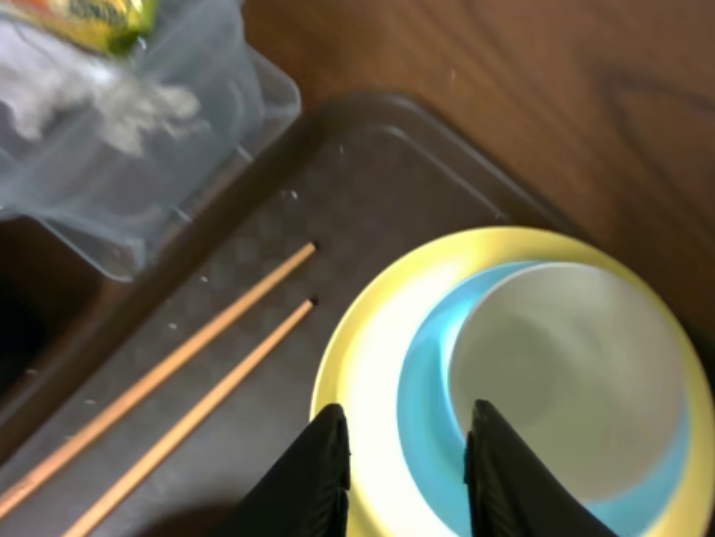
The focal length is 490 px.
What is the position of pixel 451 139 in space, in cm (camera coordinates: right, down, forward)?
(5.2, -7.2, 26.9)

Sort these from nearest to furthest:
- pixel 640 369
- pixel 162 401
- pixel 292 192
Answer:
pixel 640 369
pixel 162 401
pixel 292 192

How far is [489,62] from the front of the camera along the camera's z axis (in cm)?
28.2

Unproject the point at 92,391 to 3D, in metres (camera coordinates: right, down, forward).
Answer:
(-0.127, 0.059, 0.246)

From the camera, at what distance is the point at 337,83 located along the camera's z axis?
0.925ft

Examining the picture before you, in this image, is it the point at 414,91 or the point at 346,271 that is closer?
the point at 346,271

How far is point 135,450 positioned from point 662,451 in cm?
23.3

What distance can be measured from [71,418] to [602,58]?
13.60 inches

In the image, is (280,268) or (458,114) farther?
(458,114)

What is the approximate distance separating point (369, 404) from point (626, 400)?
115 mm

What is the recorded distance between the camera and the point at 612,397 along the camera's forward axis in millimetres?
209

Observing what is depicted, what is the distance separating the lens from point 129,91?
0.830 feet

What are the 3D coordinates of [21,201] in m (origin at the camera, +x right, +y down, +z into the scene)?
(-0.110, -0.022, 0.170)

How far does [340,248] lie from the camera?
10.12 inches

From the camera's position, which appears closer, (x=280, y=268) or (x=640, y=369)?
(x=640, y=369)

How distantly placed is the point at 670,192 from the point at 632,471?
156 millimetres

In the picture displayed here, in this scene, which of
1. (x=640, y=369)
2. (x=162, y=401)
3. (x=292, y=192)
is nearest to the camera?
(x=640, y=369)

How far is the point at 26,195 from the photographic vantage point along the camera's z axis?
17.0 centimetres

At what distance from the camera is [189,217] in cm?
26.0

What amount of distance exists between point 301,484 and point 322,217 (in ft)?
0.675

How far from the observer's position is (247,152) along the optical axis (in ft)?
0.871

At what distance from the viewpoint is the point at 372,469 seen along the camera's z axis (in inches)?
9.03

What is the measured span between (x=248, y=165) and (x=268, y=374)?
10.8 cm
